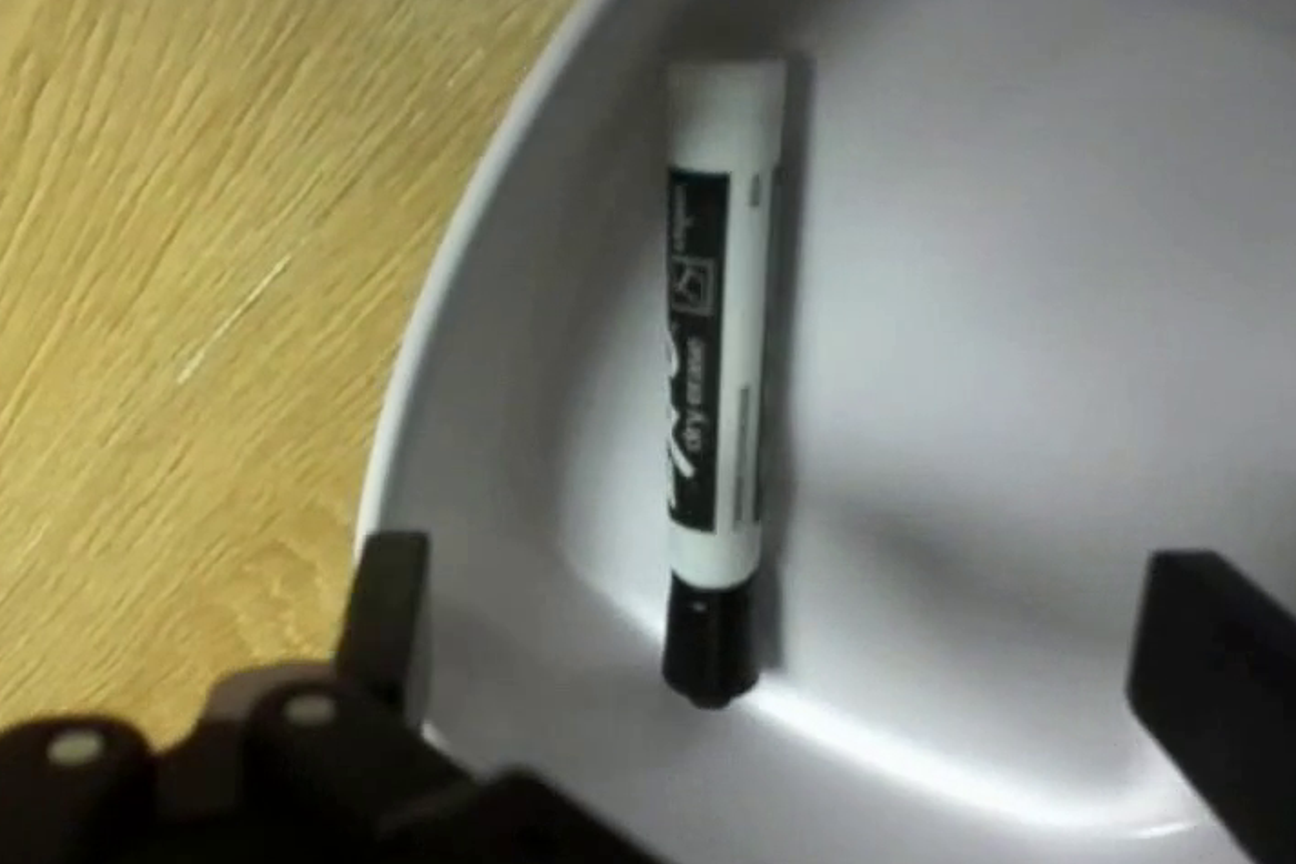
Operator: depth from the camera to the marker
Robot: From the viewpoint of this photo, the marker is 22.6 cm away.
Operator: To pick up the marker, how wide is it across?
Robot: The true width of the marker is 1.7 cm.
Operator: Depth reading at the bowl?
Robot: Seen from the camera, the bowl lies at a depth of 21.0 cm.
